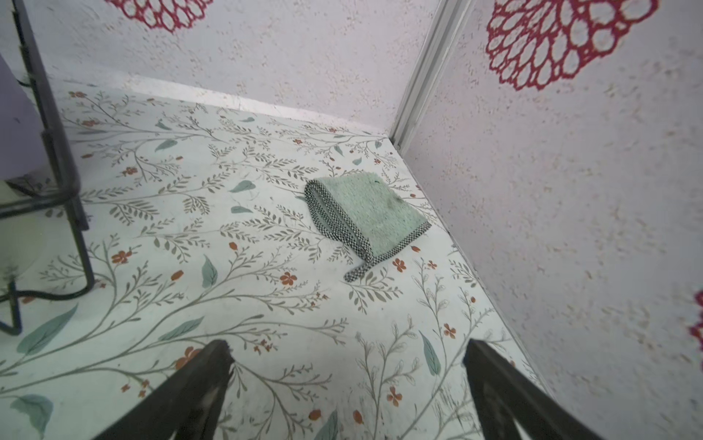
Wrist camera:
Looking down from my wrist, is the cloth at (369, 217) off to my left? Answer yes or no.
Answer: no
How far forward along the gripper's pointing direction does the cloth sit relative to the gripper's fingertips in metres?
Answer: 0.210
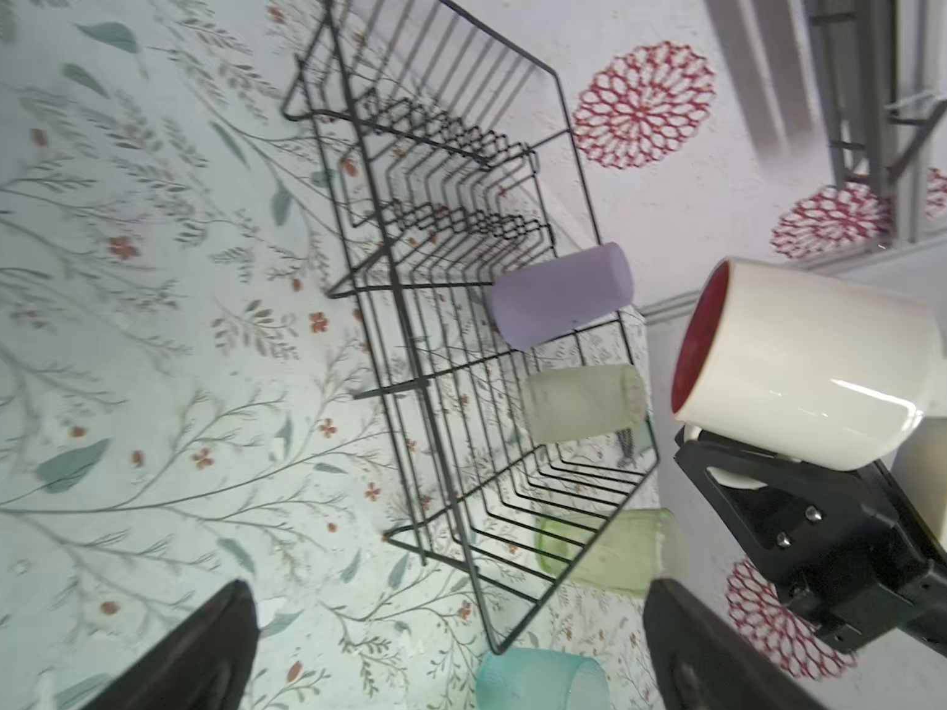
Looking down from my wrist, is the beige cup at (582, 405) off to my left? Answer yes or no.
Answer: no
How far forward along the gripper's pointing direction does the lilac cup at (560, 295) sit relative to the gripper's fingertips in metres?
Answer: 0.341
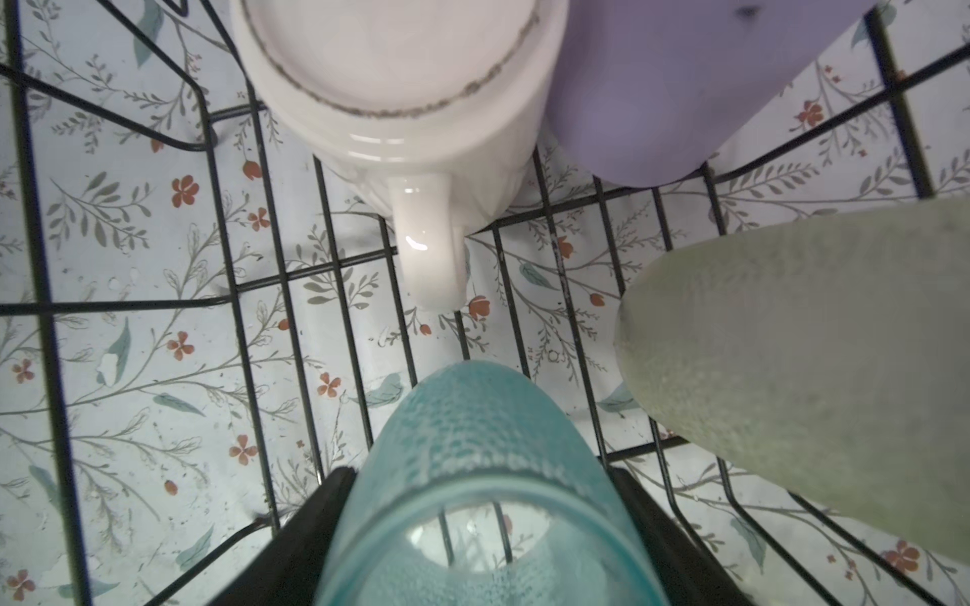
Looking down from my wrist, is the frosted beige tumbler at (787, 367) off to my left? Answer yes or no.
Answer: no
